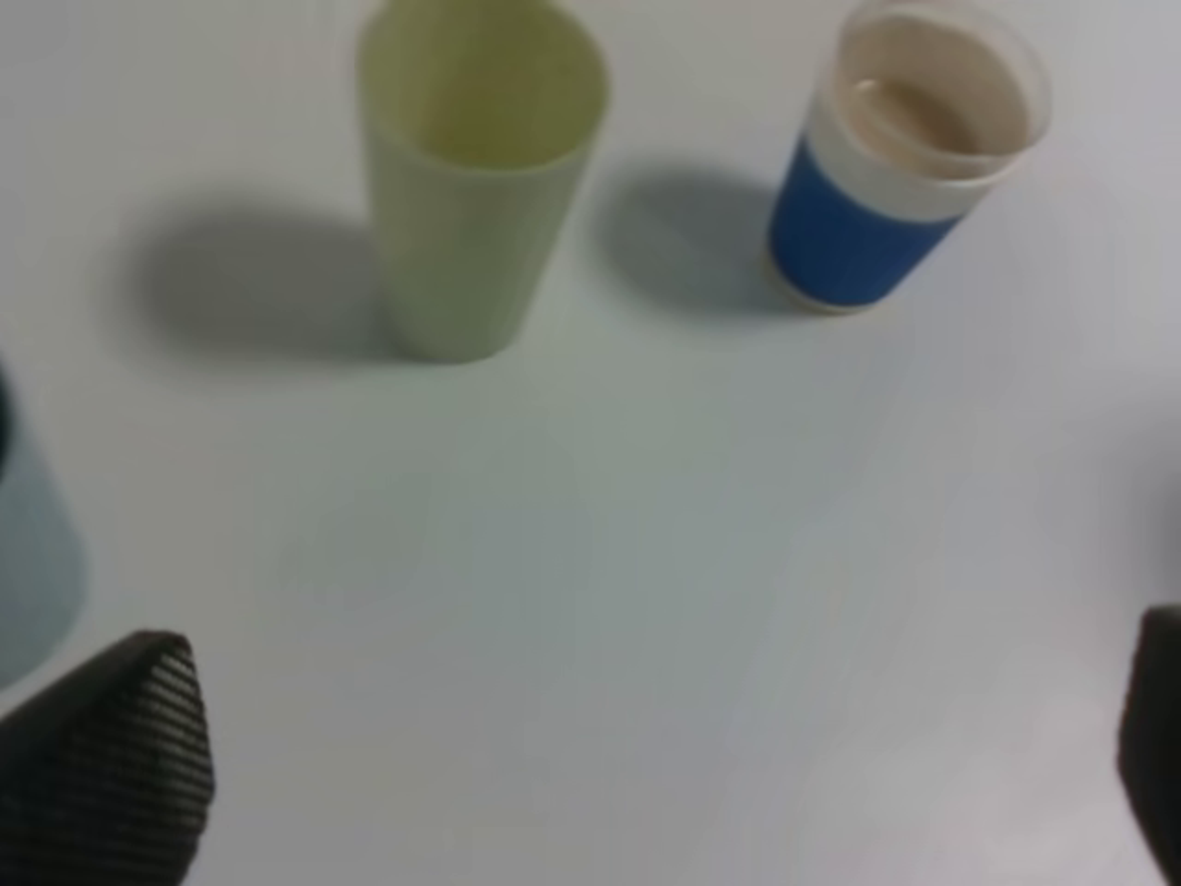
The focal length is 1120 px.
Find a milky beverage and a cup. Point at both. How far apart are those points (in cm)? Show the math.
Milky beverage: at (929, 100), depth ≈ 37.2 cm
Cup: at (482, 91), depth ≈ 34.3 cm
Difference across the image ≈ 14.4 cm
Depth difference = 37.2 - 34.3 = 2.9 cm
Total distance = √(difference across the image² + depth difference²) = √(14.4² + 2.9²) = 14.7 cm
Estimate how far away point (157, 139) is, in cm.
40.6
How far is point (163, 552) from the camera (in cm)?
32.3
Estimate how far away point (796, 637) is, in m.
0.343
